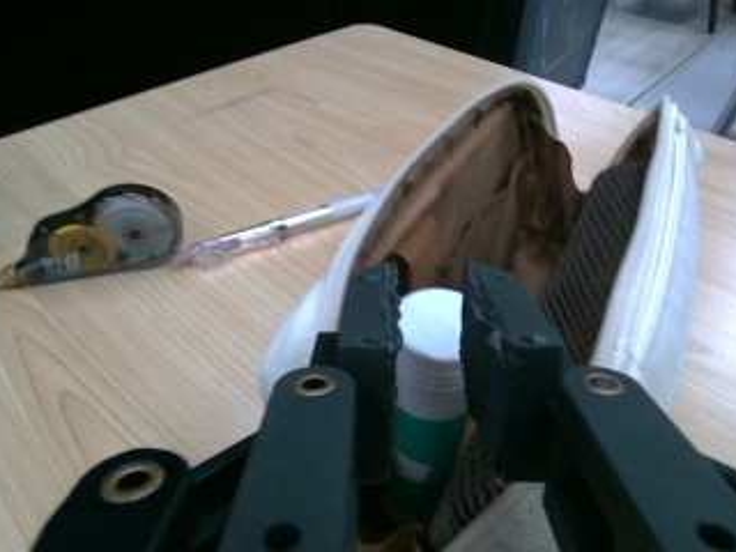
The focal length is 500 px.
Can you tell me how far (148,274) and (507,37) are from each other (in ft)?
4.345

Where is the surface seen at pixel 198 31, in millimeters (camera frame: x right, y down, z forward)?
(-372, -541, 1111)

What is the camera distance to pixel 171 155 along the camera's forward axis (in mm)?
371

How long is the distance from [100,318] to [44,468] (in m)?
0.079

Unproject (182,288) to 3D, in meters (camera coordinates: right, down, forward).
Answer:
(-0.099, 0.007, 0.271)

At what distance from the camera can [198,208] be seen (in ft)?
1.064

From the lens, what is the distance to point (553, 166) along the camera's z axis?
25.6 centimetres

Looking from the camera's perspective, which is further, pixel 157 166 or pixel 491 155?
pixel 157 166

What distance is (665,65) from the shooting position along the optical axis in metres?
2.142

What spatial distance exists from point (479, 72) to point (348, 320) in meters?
0.474

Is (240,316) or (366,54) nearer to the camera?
(240,316)

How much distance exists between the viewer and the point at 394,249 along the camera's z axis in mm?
149

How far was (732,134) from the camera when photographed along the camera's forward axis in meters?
1.421

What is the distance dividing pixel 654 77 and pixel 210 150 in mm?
2268

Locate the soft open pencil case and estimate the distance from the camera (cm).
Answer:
(638, 277), 12.0 cm

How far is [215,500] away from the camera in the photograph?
0.215 ft

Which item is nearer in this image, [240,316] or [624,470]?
[624,470]

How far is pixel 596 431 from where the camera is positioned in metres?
0.061
